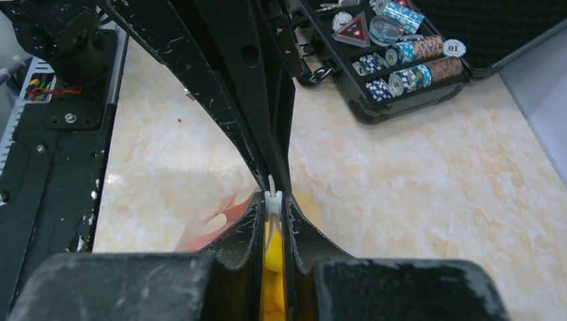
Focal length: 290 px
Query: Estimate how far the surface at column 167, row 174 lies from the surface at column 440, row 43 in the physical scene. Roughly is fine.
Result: 19 inches
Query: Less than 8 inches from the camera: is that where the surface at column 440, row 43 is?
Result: no
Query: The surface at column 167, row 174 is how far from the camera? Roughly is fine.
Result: 16 inches
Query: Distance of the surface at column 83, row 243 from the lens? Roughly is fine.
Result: 13 inches
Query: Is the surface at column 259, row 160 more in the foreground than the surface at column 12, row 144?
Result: yes
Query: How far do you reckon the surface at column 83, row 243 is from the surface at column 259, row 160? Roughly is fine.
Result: 12 inches
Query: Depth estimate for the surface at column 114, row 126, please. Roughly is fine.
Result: 17 inches
